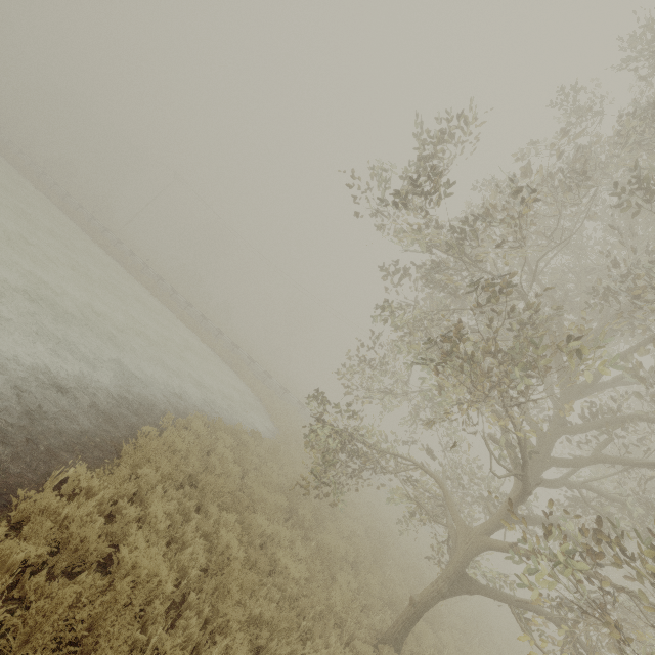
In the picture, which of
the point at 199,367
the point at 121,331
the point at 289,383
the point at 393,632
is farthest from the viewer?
the point at 289,383

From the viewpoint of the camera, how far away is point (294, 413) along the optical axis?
79.3ft

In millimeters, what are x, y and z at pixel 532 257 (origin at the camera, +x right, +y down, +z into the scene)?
(8116, -2773, 12953)

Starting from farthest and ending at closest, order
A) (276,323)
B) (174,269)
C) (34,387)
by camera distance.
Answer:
(276,323) → (174,269) → (34,387)

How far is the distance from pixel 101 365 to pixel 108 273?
55.0ft

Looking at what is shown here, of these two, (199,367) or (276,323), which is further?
(276,323)

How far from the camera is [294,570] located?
265 inches

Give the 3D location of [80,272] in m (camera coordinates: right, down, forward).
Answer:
(-13.51, -2.99, 17.91)

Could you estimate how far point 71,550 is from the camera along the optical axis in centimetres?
418

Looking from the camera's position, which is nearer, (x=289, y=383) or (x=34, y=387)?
(x=34, y=387)

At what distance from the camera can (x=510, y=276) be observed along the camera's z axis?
5.43m

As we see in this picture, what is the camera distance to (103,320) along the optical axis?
1377 centimetres

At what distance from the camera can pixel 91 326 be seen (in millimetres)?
12125

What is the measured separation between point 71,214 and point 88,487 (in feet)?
107

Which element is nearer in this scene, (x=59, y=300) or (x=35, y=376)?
(x=35, y=376)

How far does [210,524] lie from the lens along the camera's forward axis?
21.2 ft

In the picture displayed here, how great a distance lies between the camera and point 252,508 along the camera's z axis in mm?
8414

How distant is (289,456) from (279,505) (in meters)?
5.10

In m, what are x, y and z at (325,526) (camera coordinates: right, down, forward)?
(-0.05, 6.41, 10.54)
